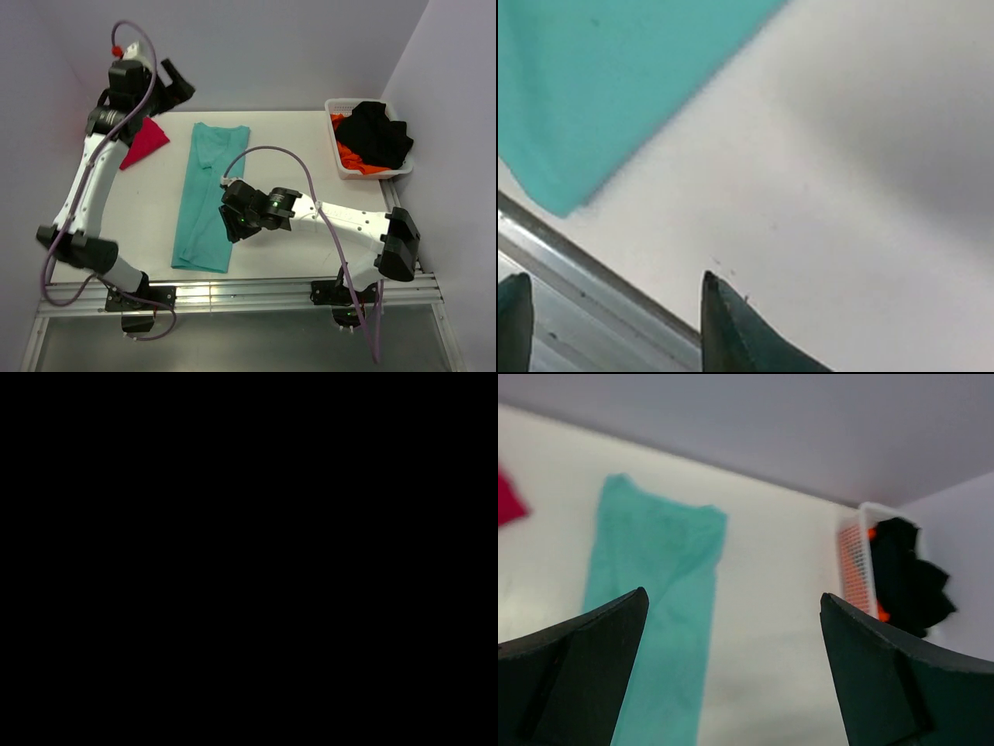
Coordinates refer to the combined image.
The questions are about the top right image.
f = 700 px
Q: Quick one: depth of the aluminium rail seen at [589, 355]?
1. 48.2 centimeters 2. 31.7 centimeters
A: 2.
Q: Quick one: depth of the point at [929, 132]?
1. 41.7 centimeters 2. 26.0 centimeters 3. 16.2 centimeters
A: 2.
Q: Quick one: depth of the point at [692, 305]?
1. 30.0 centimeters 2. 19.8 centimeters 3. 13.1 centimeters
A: 1.
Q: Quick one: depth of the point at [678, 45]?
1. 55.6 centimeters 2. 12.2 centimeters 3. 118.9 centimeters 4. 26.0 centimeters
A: 4.
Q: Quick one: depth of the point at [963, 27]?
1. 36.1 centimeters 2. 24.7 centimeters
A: 2.
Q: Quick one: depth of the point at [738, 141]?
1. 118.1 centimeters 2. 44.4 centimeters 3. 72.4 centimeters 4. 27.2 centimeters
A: 4.
